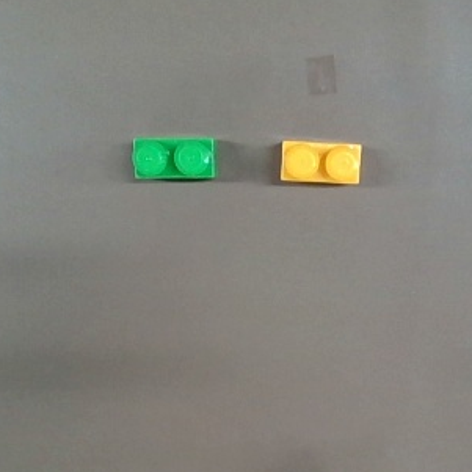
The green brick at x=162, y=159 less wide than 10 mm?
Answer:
no
